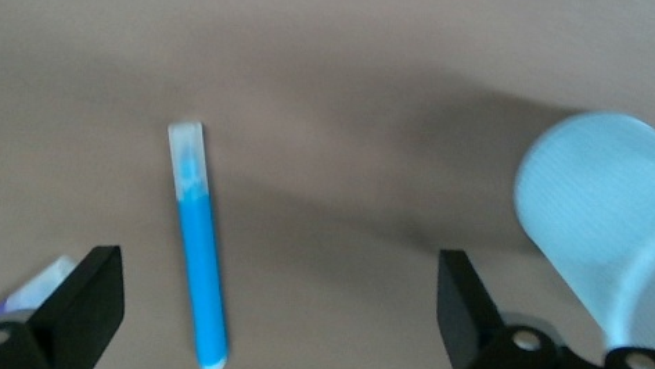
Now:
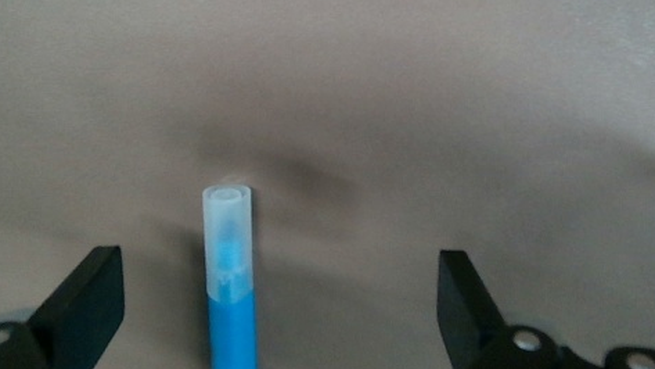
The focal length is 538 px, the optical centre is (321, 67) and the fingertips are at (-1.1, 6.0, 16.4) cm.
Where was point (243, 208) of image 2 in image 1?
[196, 137]
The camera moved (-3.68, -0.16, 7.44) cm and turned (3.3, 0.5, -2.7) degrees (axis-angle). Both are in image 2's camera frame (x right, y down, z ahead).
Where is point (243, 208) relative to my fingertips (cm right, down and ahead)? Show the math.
Same point in image 1: (196, 137)
Lens distortion: small
With the camera's turn undone = (196, 137) rotated by (-3.3, -0.5, 2.7) degrees = (186, 163)
Shift in x = 186 − 243 = -57 px
Pixels from centre = 186 − 321 = -135 px
Depth = (focal length × move right − pixels from centre × move ahead) / shift = (538 × (-3.68) − (-135) × 7.44) / (-57) = (-1979.84 − (-1004.4)) / (-57) = -975.44 / (-57) = 17.1 cm
Right of the camera = (x − centre x) × depth / focal length = (243 − 321) × 17.1 / 538 = -2.5 cm
Down from the camera = (y − centre y) × depth / focal length = (208 − 67) × 17.1 / 538 = 4.5 cm
From the fingertips = (right, down, depth) − fingertips = (-2.5, 4.5, 17.1) − (-1.1, 6.0, 16.4) = (-1.4, -1.5, 0.7) cm
Between the fingers? maybe
